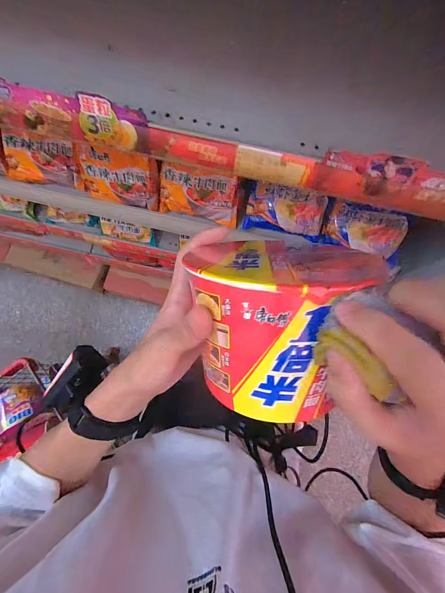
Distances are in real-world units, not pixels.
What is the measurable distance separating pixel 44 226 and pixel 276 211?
0.69 meters

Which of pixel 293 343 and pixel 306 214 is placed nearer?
pixel 293 343

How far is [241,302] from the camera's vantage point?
0.16m

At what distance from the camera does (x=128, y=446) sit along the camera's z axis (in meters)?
0.37

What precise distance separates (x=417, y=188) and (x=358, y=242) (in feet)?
0.70

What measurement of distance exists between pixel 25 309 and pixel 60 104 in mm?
1520

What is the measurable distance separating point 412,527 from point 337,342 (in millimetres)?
290

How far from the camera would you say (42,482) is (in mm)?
272

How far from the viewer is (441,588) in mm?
236

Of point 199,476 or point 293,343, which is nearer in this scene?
point 293,343

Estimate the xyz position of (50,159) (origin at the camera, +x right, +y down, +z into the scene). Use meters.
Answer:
(-0.327, -0.261, 0.519)

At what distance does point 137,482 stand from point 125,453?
0.07 m

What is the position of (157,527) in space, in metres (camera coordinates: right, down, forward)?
(-0.057, 0.201, 0.238)

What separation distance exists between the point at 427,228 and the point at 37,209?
96.7 centimetres

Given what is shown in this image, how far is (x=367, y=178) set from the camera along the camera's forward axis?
0.31 metres

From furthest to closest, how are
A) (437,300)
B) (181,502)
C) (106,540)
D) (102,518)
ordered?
(181,502), (102,518), (106,540), (437,300)

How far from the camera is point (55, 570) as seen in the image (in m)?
0.19

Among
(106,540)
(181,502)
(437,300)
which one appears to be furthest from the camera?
(181,502)

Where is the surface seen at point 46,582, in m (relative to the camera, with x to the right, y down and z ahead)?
(-0.116, 0.187, 0.179)

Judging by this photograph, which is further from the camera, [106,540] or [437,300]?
[106,540]

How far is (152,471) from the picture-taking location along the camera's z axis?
0.31 metres

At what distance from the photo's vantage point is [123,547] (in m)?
0.21

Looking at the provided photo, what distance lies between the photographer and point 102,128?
1.054 ft
